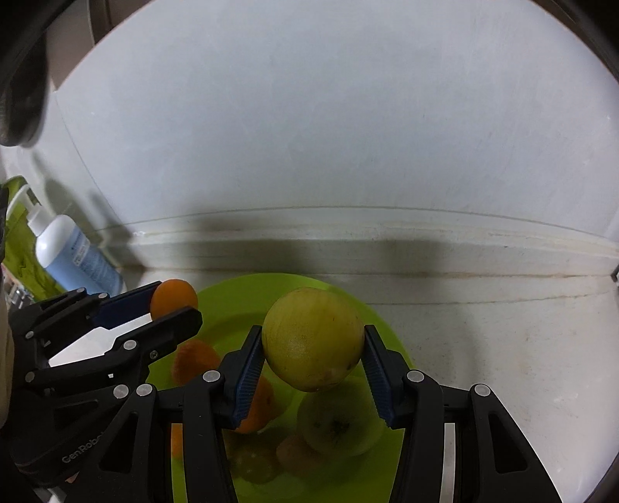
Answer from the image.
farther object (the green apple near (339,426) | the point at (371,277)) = The point at (371,277).
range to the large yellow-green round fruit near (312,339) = 0.093 meters.
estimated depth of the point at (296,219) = 0.183 meters.
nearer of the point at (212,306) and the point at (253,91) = The point at (253,91).
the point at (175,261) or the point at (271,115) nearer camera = The point at (271,115).
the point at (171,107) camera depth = 0.111 meters.
